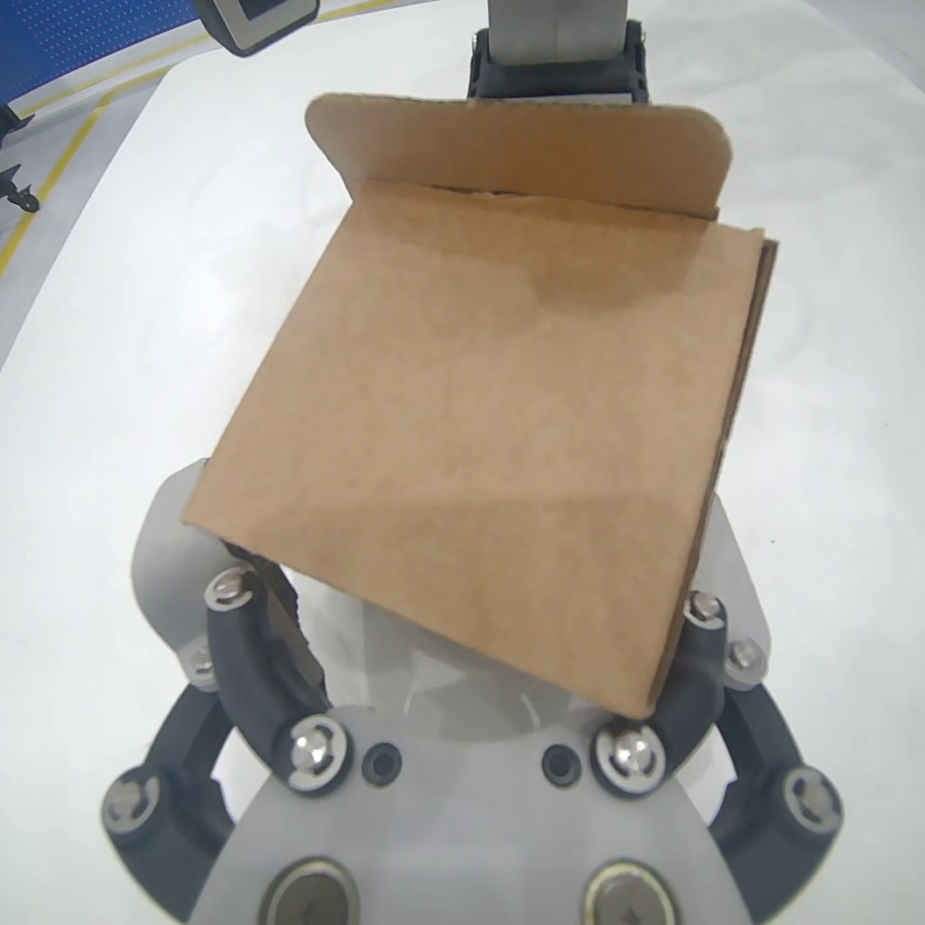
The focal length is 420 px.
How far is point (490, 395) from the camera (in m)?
0.069
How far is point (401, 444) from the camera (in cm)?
6.8
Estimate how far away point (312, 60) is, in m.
0.326
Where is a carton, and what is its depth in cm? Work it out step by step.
Location: (481, 425)
Edges: (416, 622), (575, 103)
Size in pixels = sqrt((575 - 416)**2 + (622 - 103)**2) = 543 px
Physical size ~ 8.1 cm
Depth = focal length * physical size / size in pixels = 420 * 8.1 / 543 = 6.3 cm
